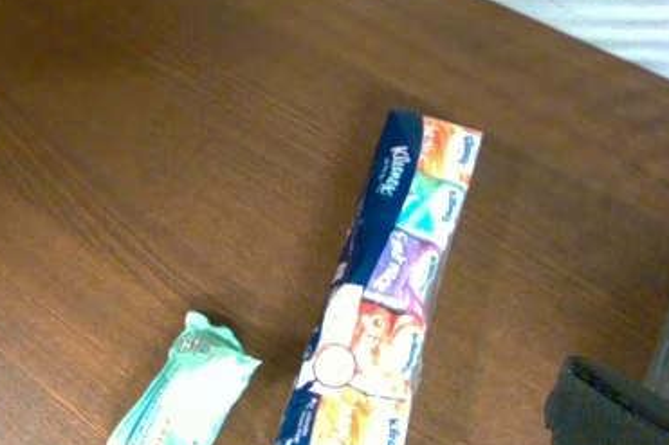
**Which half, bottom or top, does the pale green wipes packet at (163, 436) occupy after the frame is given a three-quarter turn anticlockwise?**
top

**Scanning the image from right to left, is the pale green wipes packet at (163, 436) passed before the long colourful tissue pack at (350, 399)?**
no

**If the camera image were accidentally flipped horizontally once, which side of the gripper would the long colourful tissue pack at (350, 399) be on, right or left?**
left

